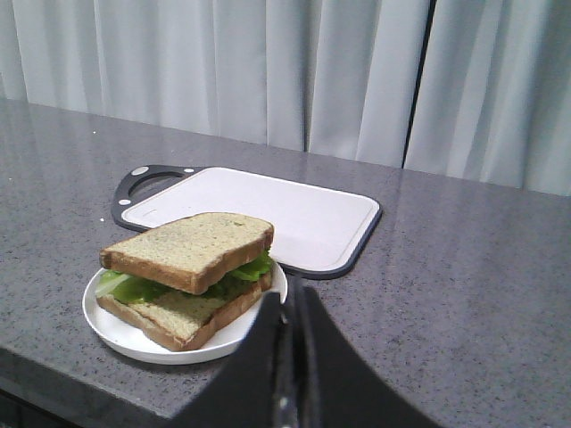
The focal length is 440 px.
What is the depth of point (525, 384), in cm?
34.9
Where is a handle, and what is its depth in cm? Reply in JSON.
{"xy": [126, 198], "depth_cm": 61.7}
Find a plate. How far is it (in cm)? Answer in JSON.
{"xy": [121, 336], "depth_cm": 37.1}
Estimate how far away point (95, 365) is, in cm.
34.5
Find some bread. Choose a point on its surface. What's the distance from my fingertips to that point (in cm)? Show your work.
Where the fingertips would meet: pixel (294, 324), depth ~ 11.7 cm
Bread: pixel (185, 254), depth ~ 37.3 cm
Forward = object depth - fingertip depth = 37.3 - 11.7 = 25.6 cm
Right of the fingertips ~ -8.6 cm
Down from the fingertips ~ 1.1 cm
Total distance = sqrt(forward**2 + right**2 + down**2) = sqrt(25.6**2 + (-8.6)**2 + 1.1**2) = 27.0 cm
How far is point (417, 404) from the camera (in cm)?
32.6
